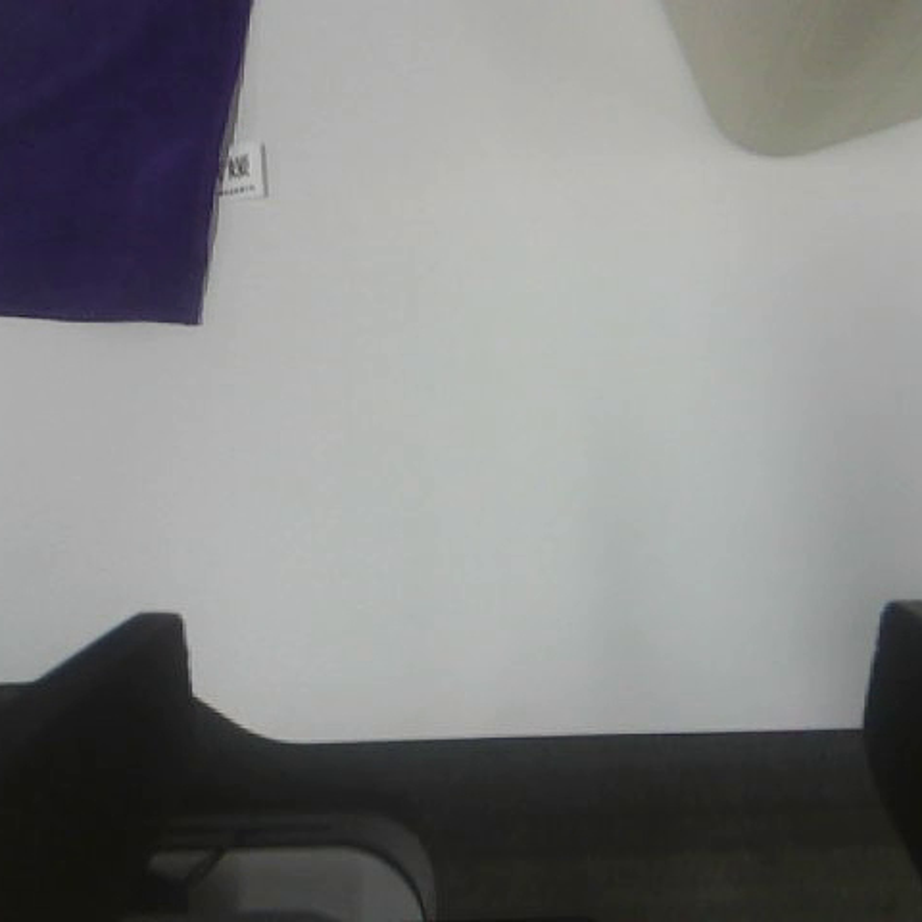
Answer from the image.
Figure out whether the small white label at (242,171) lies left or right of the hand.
left
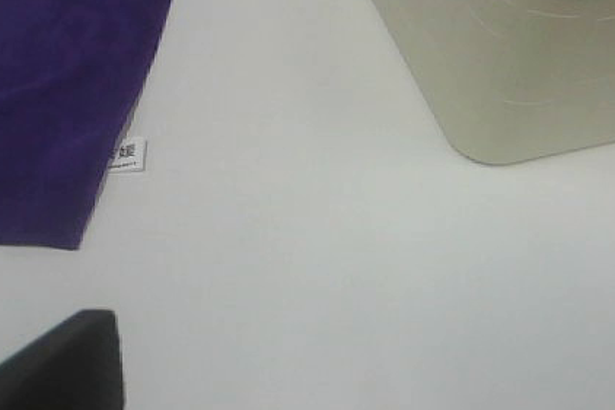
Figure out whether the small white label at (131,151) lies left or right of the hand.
left
